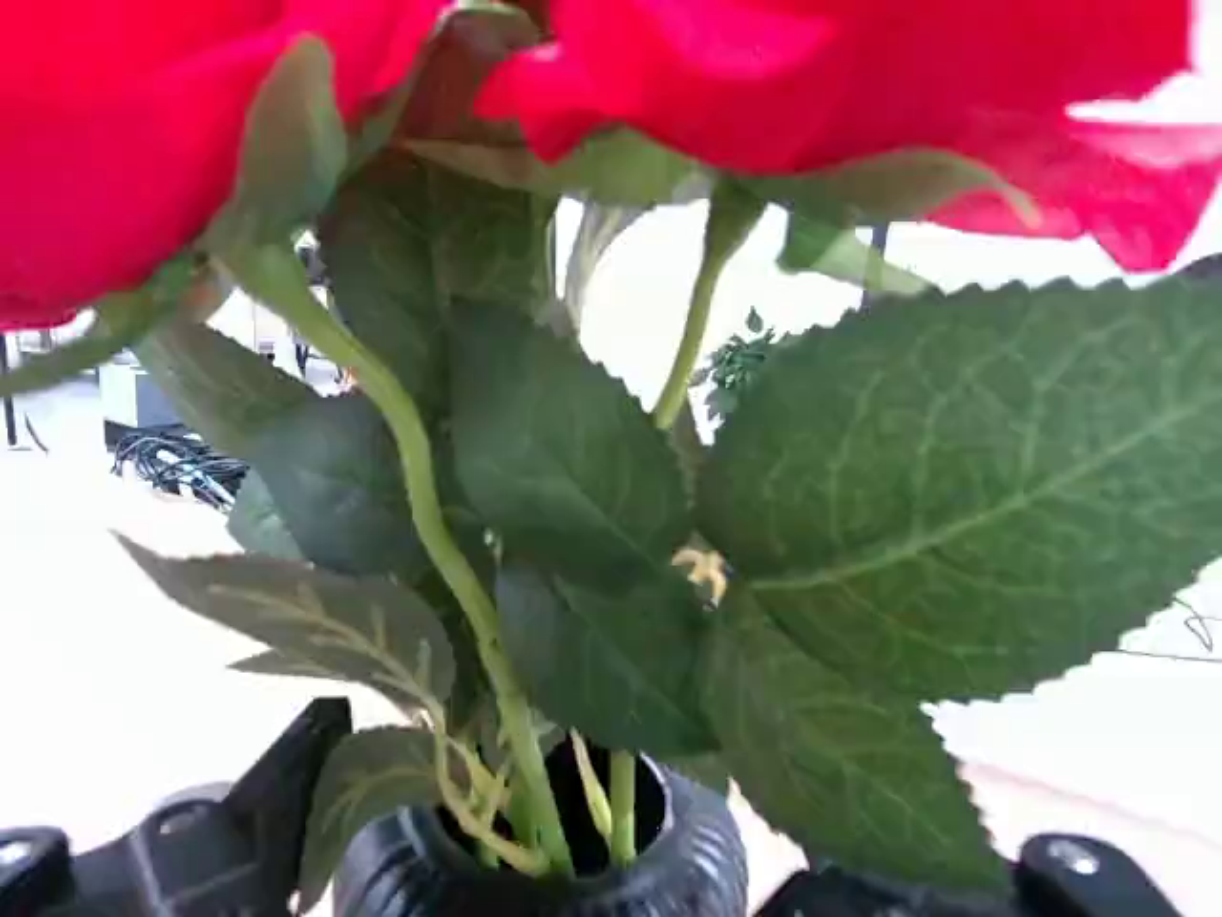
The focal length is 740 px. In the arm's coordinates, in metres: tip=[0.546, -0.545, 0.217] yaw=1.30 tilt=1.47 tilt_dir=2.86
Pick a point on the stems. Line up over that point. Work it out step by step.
Stems: at (493, 650)
Where the gripper would land: (564, 820)
Offset right in the image: about -0.016 m
Offset up in the image: about -0.019 m (measured parallel to the ground, though from here the point appears above the landing spot)
Image right, in the arm's axes = (cos(yaw), sin(yaw)) = (cos(1.30), sin(1.30)) = (0.267, 0.964)
Image up, in the arm's axes = (-sin(yaw), cos(yaw)) = (-0.964, 0.267)
Move = offset right * image right + offset up * image up = -0.016 * (0.267, 0.964) + (-0.019) * (-0.964, 0.267) = (0.014, -0.020) m
New position = tip + move = (0.546, -0.545) + (0.014, -0.020) = (0.560, -0.565) m
Distance to move = sqrt(0.014^2 + (-0.020)^2) = 0.024 m
Lined up to begin with (within 0.02 m)? 0.024 >= 0.02, so no
